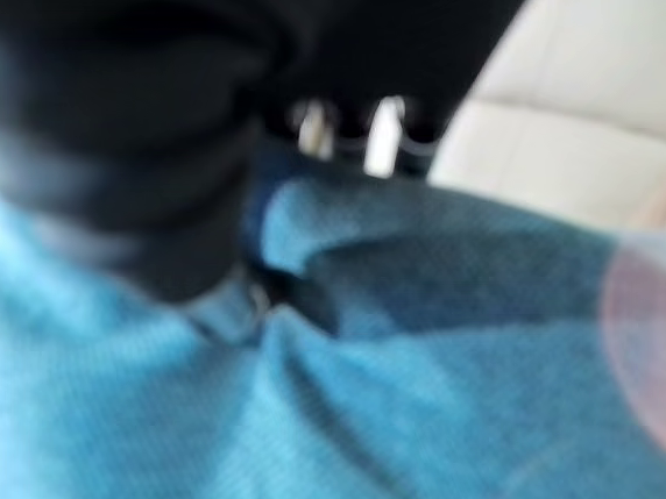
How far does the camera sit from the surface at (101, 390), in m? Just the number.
0.087
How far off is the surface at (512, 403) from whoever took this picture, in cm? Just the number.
9.7
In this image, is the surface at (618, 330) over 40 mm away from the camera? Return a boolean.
True
